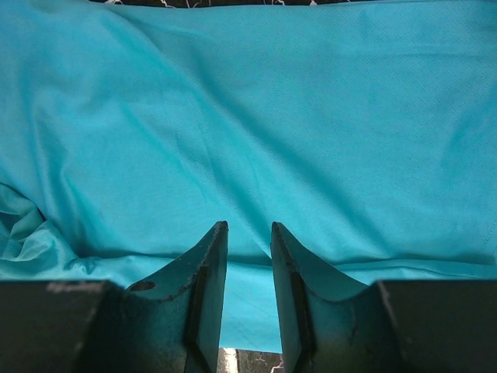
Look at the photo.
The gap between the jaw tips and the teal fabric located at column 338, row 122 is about 4.6 inches.
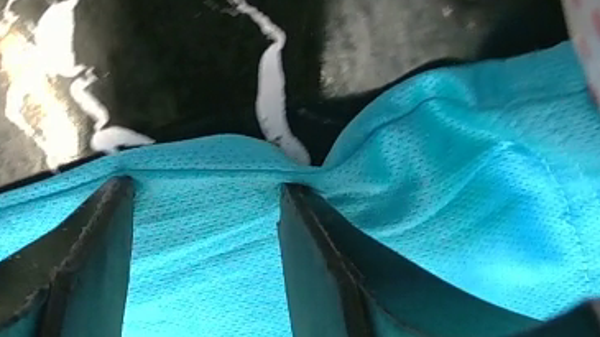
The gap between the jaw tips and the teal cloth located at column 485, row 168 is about 2.6 inches.
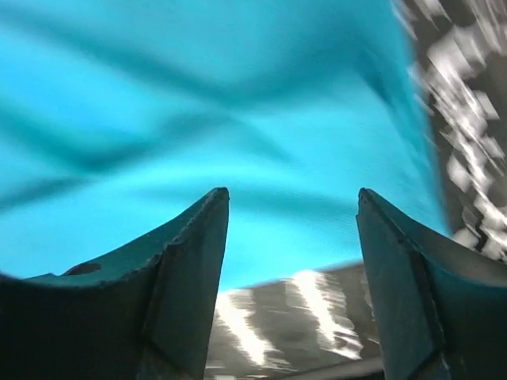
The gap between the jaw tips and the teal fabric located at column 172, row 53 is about 3.5 inches.
